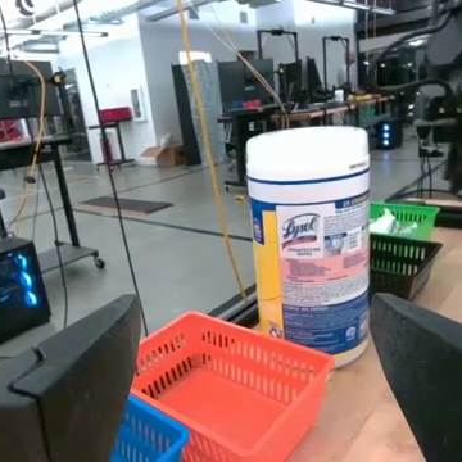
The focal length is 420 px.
In order to align with the blue bin located at [153, 436], should the arm translate left or right? Answer in JSON.

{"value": "left"}

In a straight line, how far is the orange bin located at [232, 380] from the fingertips (mm)? Answer in JSON.

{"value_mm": 292}

What is the depth gap between the gripper fingertips and the blue bin located at [153, 436], along the approach direction only (mm)? Answer in JSON.

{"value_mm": 112}

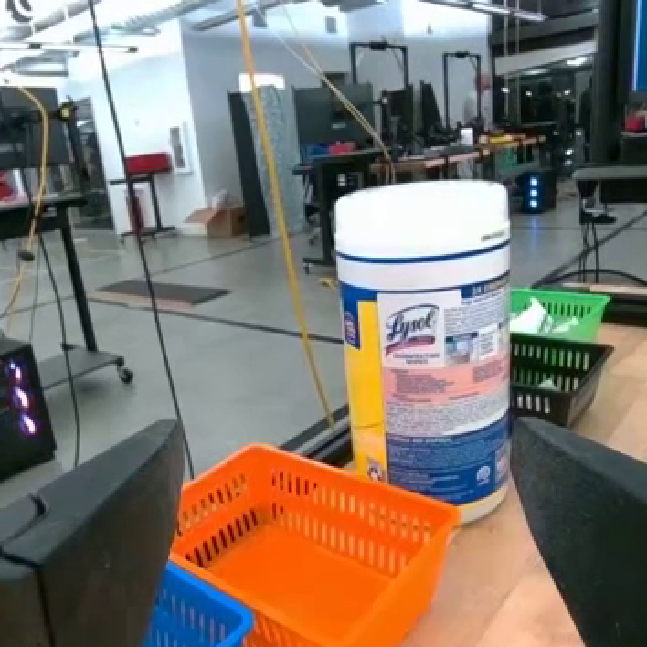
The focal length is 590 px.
In a straight line, how far is the orange bin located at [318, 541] from the fingertips (mm)? Answer in JSON.

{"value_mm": 289}

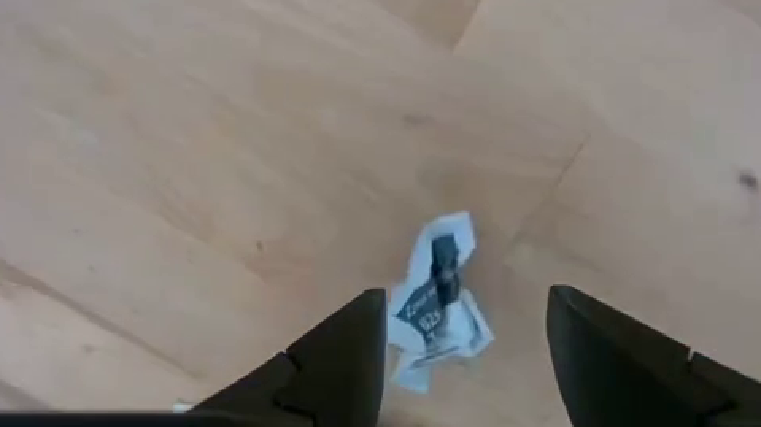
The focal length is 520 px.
In a straight line, how far is the small white packet located at [439, 329] from the fingertips (mm)? Answer in JSON.

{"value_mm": 51}

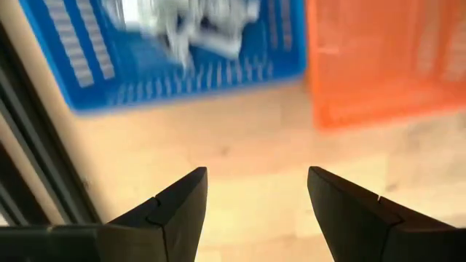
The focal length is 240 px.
In a straight line, how far is the orange bin located at [387, 44] from the fingertips (mm)? Answer in JSON.

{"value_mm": 164}

